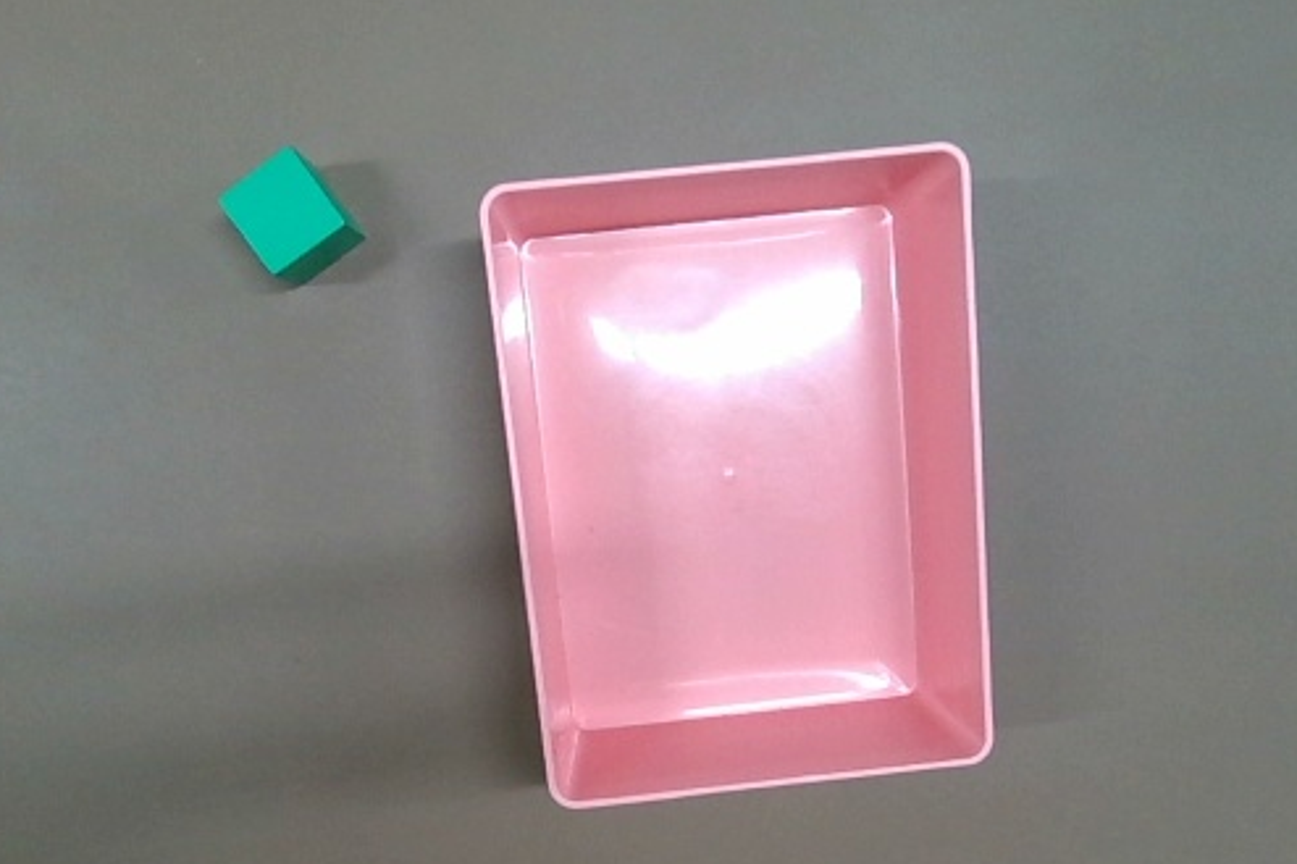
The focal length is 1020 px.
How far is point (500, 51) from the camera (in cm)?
56.8
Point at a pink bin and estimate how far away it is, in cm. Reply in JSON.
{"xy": [943, 450], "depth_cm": 56.0}
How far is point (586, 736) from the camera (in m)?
0.63
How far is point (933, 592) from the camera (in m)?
0.60
